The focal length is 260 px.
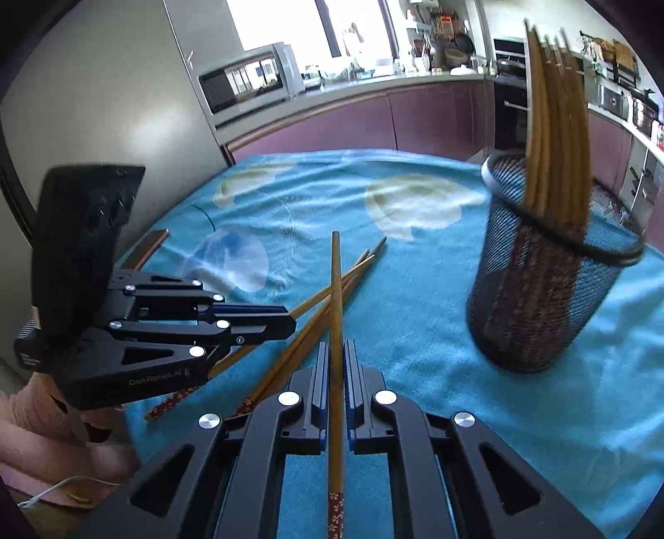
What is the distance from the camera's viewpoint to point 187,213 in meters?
0.39

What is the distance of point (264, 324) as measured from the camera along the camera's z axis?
0.495ft

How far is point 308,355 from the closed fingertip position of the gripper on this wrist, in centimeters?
3.8

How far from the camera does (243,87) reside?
64.1 centimetres

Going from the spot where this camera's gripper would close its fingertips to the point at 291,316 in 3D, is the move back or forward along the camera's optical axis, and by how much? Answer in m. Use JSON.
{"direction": "forward", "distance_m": 0.031}

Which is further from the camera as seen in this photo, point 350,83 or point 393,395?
point 350,83

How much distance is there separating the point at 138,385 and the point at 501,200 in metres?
0.17

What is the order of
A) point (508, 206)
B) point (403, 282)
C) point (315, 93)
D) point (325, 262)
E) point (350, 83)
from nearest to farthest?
point (508, 206) → point (403, 282) → point (325, 262) → point (315, 93) → point (350, 83)

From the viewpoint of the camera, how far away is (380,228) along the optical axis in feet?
0.76

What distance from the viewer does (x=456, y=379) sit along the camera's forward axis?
127 mm

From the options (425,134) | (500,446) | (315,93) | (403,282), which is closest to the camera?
(500,446)

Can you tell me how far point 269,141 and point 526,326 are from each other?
769mm

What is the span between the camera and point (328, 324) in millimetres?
175

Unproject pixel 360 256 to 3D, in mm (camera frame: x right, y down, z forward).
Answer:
(22, -25, 206)

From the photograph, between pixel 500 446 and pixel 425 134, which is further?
pixel 425 134

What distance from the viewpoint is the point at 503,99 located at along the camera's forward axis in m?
1.26

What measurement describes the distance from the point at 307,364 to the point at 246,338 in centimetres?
4.4

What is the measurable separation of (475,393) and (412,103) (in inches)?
51.23

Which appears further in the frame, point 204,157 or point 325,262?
point 204,157

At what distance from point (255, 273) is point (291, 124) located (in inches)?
25.99

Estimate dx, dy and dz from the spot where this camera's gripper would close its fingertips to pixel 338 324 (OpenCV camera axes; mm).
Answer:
(2, -17, 6)

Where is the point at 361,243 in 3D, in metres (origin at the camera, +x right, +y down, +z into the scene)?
(0.025, -0.039, 0.224)

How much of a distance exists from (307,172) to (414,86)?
1.07 m

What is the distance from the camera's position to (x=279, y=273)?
222 mm

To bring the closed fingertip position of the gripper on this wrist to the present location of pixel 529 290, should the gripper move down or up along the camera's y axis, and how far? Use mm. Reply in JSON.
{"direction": "up", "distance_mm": 35}

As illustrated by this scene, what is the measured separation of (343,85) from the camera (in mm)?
773

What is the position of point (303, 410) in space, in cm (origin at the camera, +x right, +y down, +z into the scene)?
(-1.0, 4.1, 7.7)
